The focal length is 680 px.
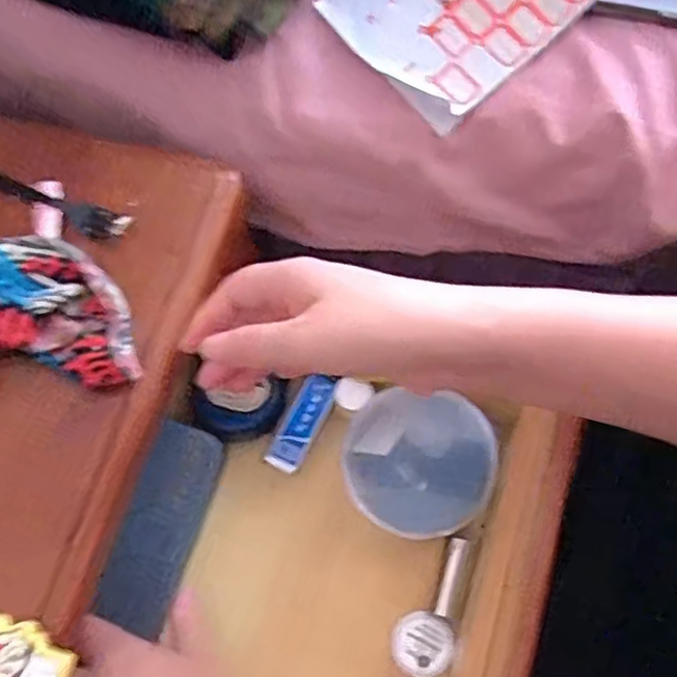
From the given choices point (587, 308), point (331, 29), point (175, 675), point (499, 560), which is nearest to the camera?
point (587, 308)

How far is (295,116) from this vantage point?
45.1 cm

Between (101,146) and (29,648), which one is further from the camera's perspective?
(101,146)

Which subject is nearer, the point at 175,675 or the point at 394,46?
the point at 175,675

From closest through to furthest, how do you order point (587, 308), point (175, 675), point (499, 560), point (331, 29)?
point (587, 308) → point (175, 675) → point (499, 560) → point (331, 29)

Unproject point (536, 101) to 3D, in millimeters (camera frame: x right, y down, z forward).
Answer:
(124, -148, 429)

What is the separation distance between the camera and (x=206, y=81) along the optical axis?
44.3 centimetres

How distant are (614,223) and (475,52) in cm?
14.6

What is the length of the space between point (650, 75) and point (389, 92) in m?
0.162

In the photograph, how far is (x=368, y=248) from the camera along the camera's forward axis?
51.9cm

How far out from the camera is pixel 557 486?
361 millimetres

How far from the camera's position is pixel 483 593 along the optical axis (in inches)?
16.29

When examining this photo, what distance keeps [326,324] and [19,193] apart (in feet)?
0.732

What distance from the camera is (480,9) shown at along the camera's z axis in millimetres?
438

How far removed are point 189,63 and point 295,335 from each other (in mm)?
232

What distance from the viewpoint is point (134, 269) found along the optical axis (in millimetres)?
389

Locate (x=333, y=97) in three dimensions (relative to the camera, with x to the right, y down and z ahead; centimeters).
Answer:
(-0.2, -15.3, 44.4)

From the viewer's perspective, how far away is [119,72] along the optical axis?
17.63 inches

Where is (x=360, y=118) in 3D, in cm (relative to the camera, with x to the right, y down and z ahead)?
(1.5, -14.0, 44.3)

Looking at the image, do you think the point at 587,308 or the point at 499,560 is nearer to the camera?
the point at 587,308

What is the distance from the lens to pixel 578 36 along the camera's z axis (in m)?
0.431

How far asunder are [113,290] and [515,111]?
26.1 centimetres

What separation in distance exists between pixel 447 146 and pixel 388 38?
76mm
